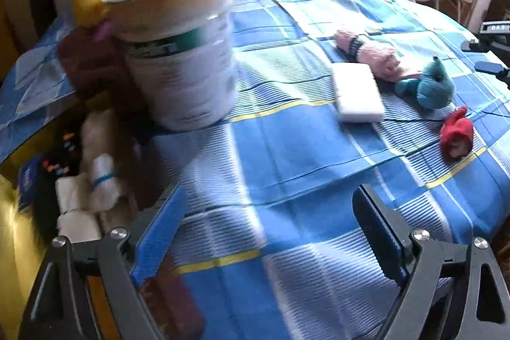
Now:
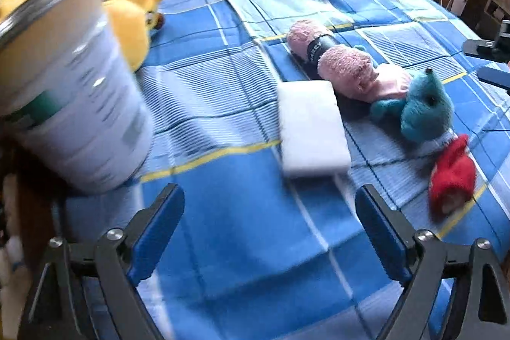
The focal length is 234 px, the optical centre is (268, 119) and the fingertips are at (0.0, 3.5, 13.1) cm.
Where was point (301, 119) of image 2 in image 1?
[348, 84]
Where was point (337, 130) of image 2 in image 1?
[374, 93]
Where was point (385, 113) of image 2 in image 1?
[406, 88]
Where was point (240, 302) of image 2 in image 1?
[314, 204]
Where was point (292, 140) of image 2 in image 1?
[345, 96]
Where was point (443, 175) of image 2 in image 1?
[449, 127]
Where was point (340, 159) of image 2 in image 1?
[377, 110]
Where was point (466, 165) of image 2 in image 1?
[465, 122]
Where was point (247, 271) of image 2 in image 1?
[318, 178]
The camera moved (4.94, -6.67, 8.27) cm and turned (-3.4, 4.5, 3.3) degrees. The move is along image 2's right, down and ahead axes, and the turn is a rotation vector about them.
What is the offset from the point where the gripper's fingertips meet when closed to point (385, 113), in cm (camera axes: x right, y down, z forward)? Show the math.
Match in image 1: (406, 88)
Lens distortion: too large to triangulate
Estimated depth ≈ 22.2 cm
Right of the camera ≈ 12.1 cm
Down from the camera ≈ -0.7 cm
From the fingertips = (right, down, depth) - fingertips = (12.1, -0.7, 22.2) - (0.0, 3.5, 13.1) = (12.1, -4.2, 9.1) cm
Between the fingers? no
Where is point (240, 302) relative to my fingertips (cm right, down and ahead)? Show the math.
Match in image 1: (314, 204)
Lens distortion: too large to triangulate
Estimated depth ≈ 12.7 cm
Right of the camera ≈ -2.0 cm
Down from the camera ≈ 12.9 cm
From the fingertips = (right, down, depth) - fingertips = (-2.0, 12.9, 12.7) - (0.0, 3.5, 13.1) = (-2.0, 9.4, -0.4) cm
Between the fingers? no
